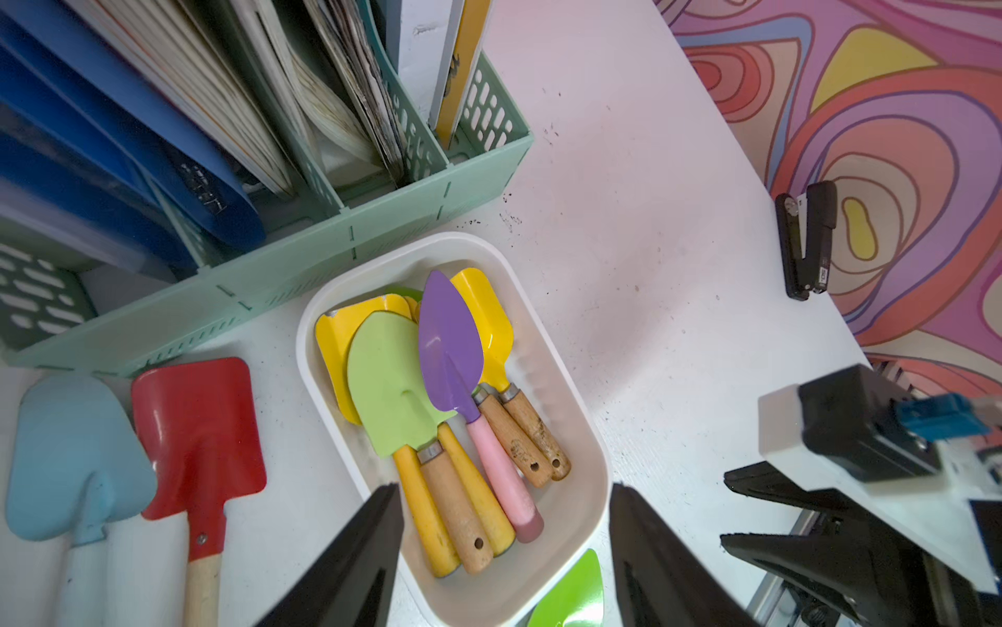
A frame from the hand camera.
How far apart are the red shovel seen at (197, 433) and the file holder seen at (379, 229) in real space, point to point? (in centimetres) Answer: Approx. 17.9 centimetres
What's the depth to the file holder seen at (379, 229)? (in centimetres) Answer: Approx. 26.9 centimetres
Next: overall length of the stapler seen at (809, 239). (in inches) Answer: Approx. 5.6 inches
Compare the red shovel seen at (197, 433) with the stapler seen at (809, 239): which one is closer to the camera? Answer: The red shovel
